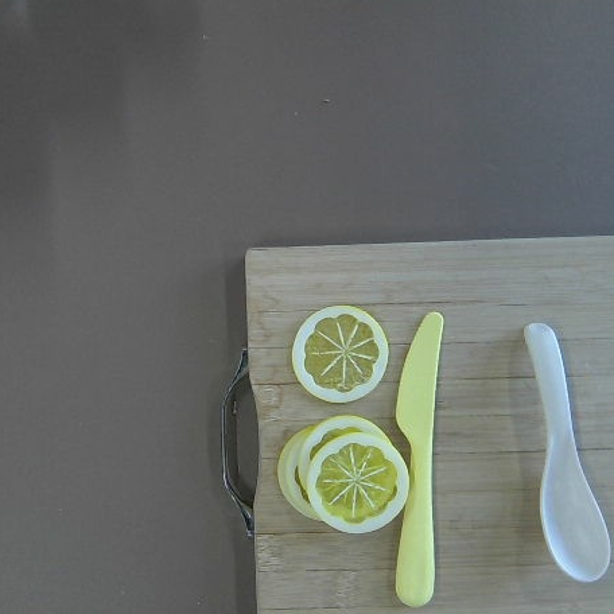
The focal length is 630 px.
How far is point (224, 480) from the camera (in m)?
0.392
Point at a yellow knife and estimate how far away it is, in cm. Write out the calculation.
Location: (419, 465)
Endpoints: (410, 606), (421, 322)
Size in the image = sqrt((421 - 410)^2 + (606 - 322)^2) = 284 px
Physical size: about 16.7 cm
Depth = focal length * physical size / size in the image = 630 * 16.7 / 284 = 37.0 cm
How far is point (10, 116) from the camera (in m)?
0.409
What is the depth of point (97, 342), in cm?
39.9
